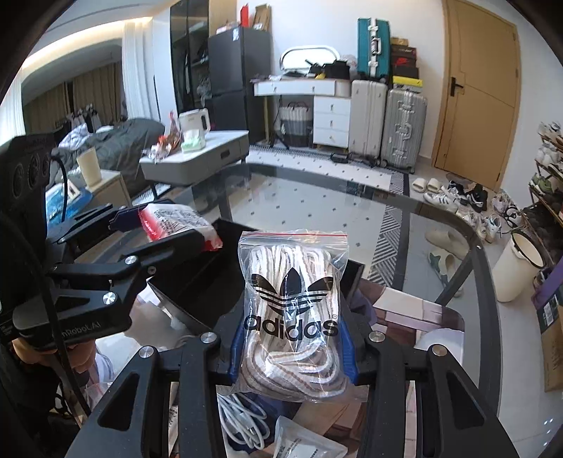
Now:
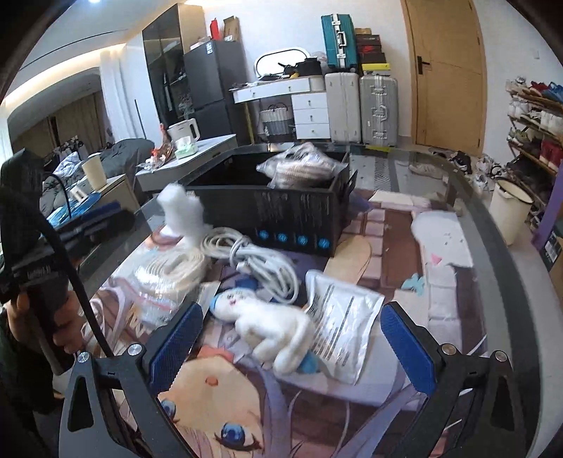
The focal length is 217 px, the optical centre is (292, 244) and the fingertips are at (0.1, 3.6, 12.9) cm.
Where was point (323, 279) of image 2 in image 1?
[291, 433]
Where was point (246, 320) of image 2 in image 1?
out of view
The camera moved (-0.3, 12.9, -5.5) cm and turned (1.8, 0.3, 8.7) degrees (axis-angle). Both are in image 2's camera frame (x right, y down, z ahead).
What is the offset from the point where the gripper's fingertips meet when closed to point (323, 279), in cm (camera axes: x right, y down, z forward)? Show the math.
In image 1: (291, 433)
Lens distortion: too large to triangulate
Depth ≈ 18.0 cm
Right of the camera ≈ 2.7 cm
Down from the camera ≈ 3.0 cm
From the fingertips = (right, down, depth) - fingertips = (2.7, 3.0, 18.0) - (0.1, 3.6, 12.9) = (2.6, -0.6, 5.1) cm
Would the fingertips close on that exact spot? no
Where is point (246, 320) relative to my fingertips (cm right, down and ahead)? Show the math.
In image 1: out of view, so can't triangulate
Depth ≈ 13.2 cm
Right of the camera ≈ -2.9 cm
Down from the camera ≈ 5.0 cm
From the fingertips = (right, down, depth) - fingertips = (-2.9, 5.0, 13.2) - (0.1, 3.6, 12.9) = (-3.0, 1.4, 0.3) cm
Would the fingertips close on that exact spot? maybe
